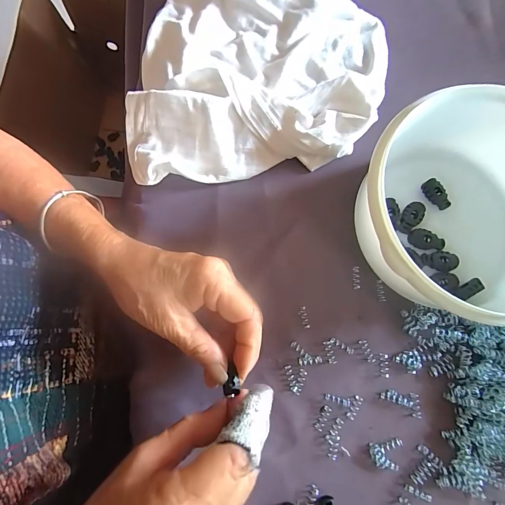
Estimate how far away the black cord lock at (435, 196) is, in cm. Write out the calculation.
Opposite edges: (425, 181), (448, 207)
Real span ≈ 3.0 cm
Apparent span = √((448 - 425)² + (207 - 181)²) = 35 px
Focal length ≈ 330 px
Distance = focal length × real span / apparent span = 330 × 3.0 / 35 = 28.3 cm
